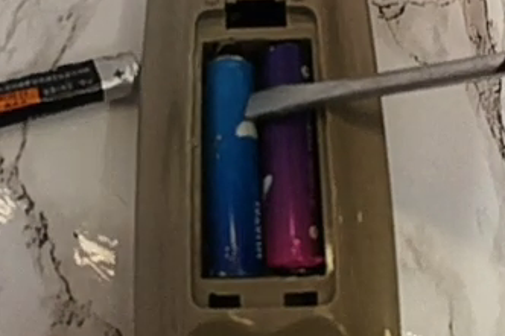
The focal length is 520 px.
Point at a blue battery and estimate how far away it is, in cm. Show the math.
Location: (233, 219)
Endpoints: (228, 55), (234, 275)
Size in pixels = √((234 - 228)² + (275 - 55)²) = 220 px
True size ≈ 4.1 cm
Depth = focal length · true size / size in pixels = 520 · 4.1 / 220 = 9.7 cm
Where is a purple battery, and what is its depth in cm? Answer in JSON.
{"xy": [291, 192], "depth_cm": 8.9}
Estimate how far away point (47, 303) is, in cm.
9.4
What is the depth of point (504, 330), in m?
0.141
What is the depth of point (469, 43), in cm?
16.8
